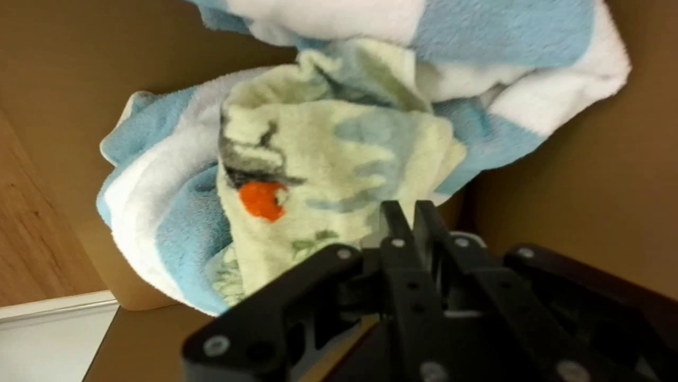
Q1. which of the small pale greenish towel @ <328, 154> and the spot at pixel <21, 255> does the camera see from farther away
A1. spot at pixel <21, 255>

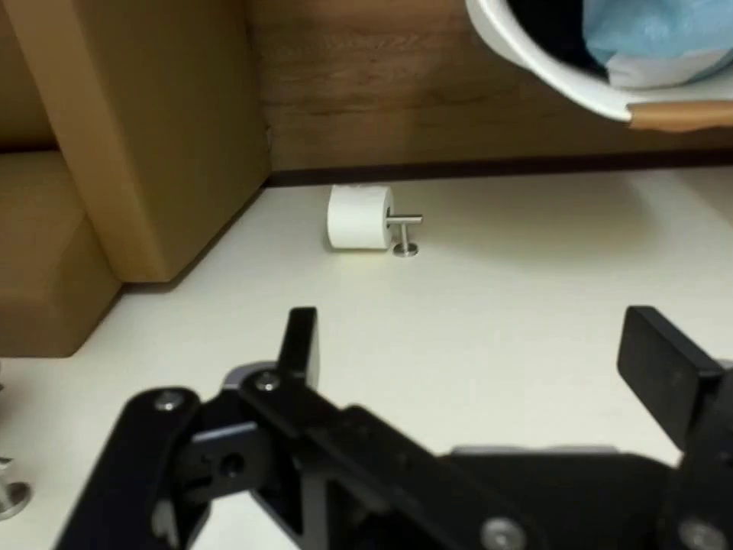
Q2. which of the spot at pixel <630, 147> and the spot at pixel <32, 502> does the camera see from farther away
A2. spot at pixel <630, 147>

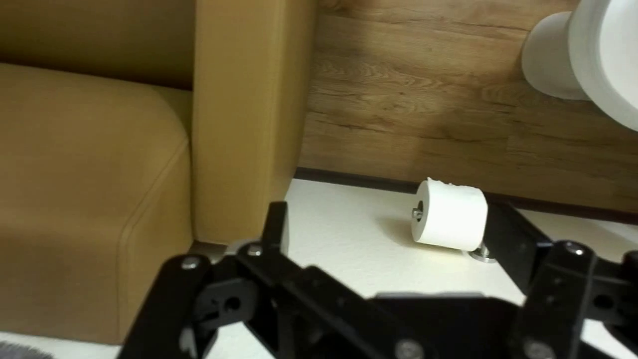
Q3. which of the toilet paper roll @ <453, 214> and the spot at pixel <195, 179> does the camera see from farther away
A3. toilet paper roll @ <453, 214>

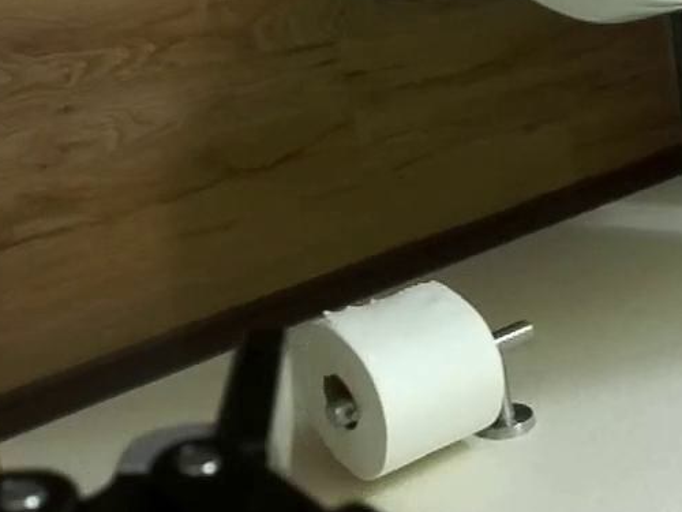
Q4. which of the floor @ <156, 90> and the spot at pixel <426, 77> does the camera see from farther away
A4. spot at pixel <426, 77>

